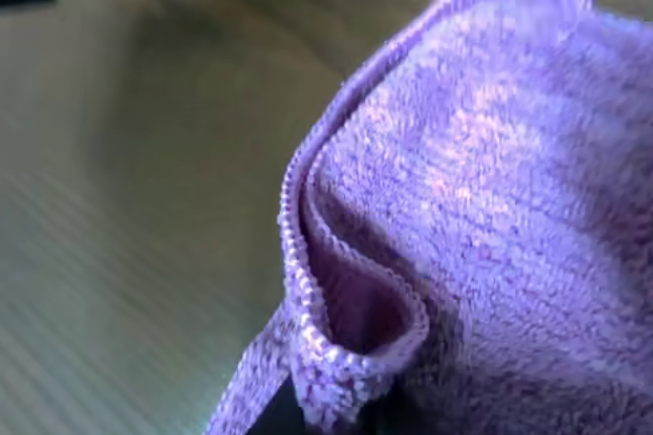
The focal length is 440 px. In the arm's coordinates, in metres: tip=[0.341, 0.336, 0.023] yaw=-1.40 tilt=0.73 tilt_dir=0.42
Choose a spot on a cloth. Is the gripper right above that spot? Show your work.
Cloth: at (526, 214)
Going straight down, the gripper lands at: (339, 398)
Gap right in the picture ≈ 0.049 m
Gap up in the picture ≈ 0.049 m
Picture right, in the arm's axes = (cos(yaw), sin(yaw)) = (cos(-1.40), sin(-1.40)) = (0.170, -0.985)
Picture up, in the arm's axes = (-sin(yaw), cos(yaw)) = (0.985, 0.170)
Move = gap right × picture right + gap up × picture up = 0.049 × (0.170, -0.985) + 0.049 × (0.985, 0.170) = (0.057, -0.040) m
New position = tip + move = (0.341, 0.336) + (0.057, -0.040) = (0.398, 0.296) m
Distance to move = √(0.057² + (-0.040)²) = 0.070 m
Lined up (within 0.02 m)? 0.070 ≥ 0.02, so no
